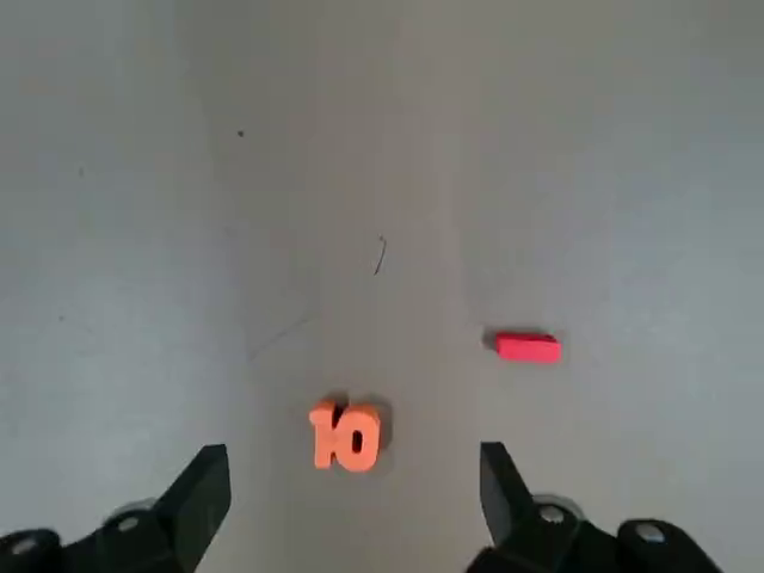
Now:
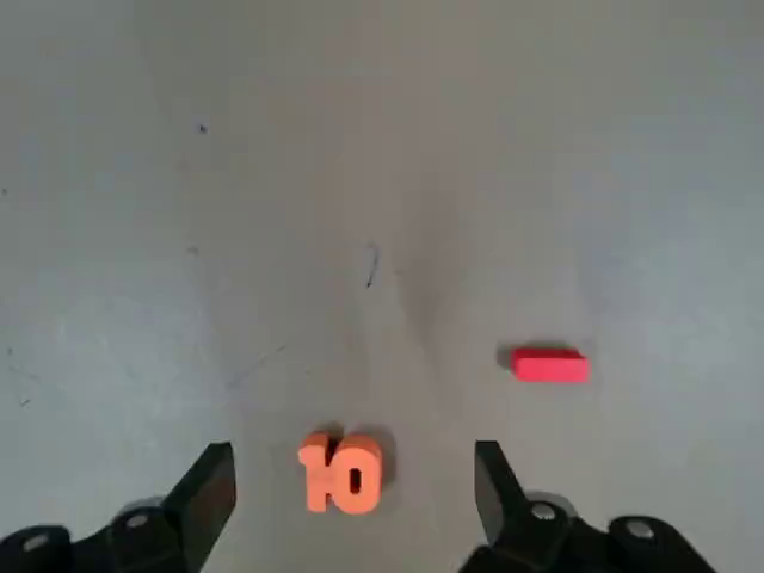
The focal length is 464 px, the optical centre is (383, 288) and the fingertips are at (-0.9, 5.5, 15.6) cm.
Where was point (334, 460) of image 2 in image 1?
[340, 422]
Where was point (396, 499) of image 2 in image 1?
[393, 459]
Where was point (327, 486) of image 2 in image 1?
[333, 446]
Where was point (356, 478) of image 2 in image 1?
[358, 439]
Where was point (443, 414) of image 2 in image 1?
[435, 387]
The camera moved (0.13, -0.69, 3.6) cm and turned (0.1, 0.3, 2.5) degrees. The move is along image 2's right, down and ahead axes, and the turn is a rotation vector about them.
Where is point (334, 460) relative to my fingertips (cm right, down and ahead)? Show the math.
In image 1: (340, 422)
Lens distortion: small
Without the rotation = (340, 422) rotated by (-0.1, -0.3, -2.5) degrees = (343, 425)
Disparity in y = 425 - 460 = -35 px
Pixels from centre = 425 - 288 = 137 px
Depth = (focal length × move down - pixels from centre × move ahead) / disparity = (464 × (-0.69) - 137 × 3.6) / (-35) = (-320.16 - 493.2) / (-35) = -813.36 / (-35) = 23.2 cm
Right of the camera = (x - centre x) × depth / focal length = (334 - 383) × 23.2 / 464 = -2.4 cm
Down from the camera = (y - centre y) × depth / focal length = (460 - 288) × 23.2 / 464 = 8.6 cm
From the fingertips = (right, down, depth) - fingertips = (-2.4, 8.6, 23.2) - (-0.9, 5.5, 15.6) = (-1.5, 3.1, 7.6) cm
Is that point where the fingertips would close? no
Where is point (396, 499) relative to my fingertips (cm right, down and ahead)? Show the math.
In image 1: (393, 459)
Lens distortion: small
Without the rotation = (393, 459) rotated by (-0.1, -0.3, -2.5) degrees = (398, 459)
Disparity in y = 459 - 499 = -40 px
Pixels from centre = 459 - 288 = 171 px
Depth = (focal length × move down - pixels from centre × move ahead) / disparity = (464 × (-0.69) - 171 × 3.6) / (-40) = (-320.16 - 615.6) / (-40) = -935.76 / (-40) = 23.4 cm
Right of the camera = (x - centre x) × depth / focal length = (396 - 383) × 23.4 / 464 = 0.7 cm
Down from the camera = (y - centre y) × depth / focal length = (499 - 288) × 23.4 / 464 = 10.6 cm
From the fingertips = (right, down, depth) - fingertips = (0.7, 10.6, 23.4) - (-0.9, 5.5, 15.6) = (1.6, 5.1, 7.8) cm
Is that point where the fingertips would close? no
